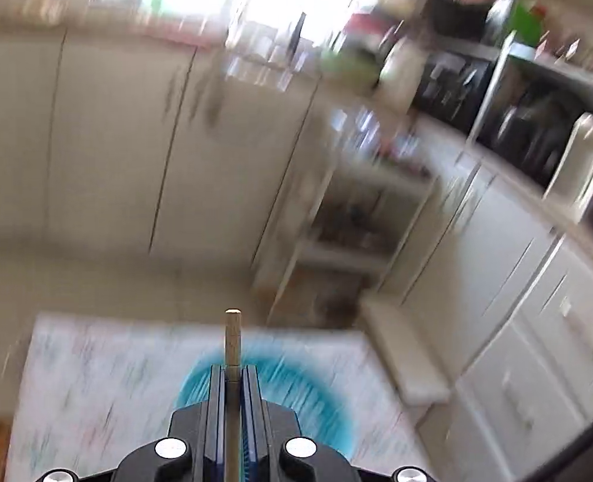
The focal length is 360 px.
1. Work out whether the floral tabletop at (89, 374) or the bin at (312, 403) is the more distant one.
floral tabletop
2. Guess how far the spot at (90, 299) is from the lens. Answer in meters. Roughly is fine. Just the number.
0.96
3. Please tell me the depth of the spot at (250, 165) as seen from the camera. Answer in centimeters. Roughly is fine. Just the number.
111
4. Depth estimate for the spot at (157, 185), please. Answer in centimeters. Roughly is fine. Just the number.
105
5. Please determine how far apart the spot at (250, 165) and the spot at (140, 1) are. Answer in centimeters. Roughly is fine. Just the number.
90
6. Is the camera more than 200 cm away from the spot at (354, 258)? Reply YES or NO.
NO.
